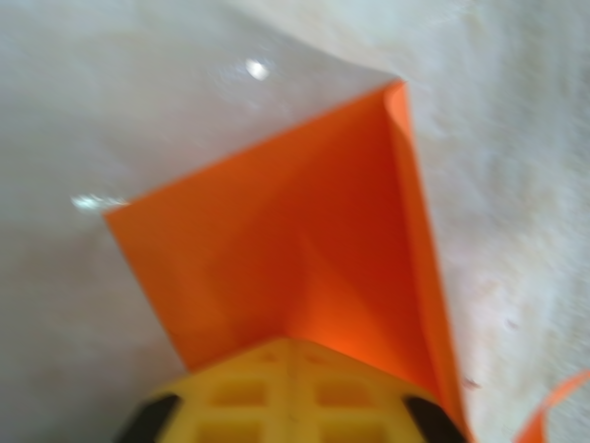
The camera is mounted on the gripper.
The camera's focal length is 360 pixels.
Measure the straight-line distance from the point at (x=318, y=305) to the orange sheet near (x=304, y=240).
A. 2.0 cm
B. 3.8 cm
A
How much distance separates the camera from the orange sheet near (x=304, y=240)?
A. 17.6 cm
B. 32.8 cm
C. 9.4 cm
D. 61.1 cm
C
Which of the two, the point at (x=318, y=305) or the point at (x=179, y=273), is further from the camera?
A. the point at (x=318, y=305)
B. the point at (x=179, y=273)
A
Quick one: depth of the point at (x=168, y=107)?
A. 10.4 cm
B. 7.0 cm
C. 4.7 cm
B
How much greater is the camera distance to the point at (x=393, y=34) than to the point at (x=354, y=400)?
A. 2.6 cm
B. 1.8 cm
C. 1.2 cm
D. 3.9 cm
D
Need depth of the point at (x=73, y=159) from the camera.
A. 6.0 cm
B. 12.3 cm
A
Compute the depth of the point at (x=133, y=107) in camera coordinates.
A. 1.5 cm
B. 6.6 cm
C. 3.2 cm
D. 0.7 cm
B
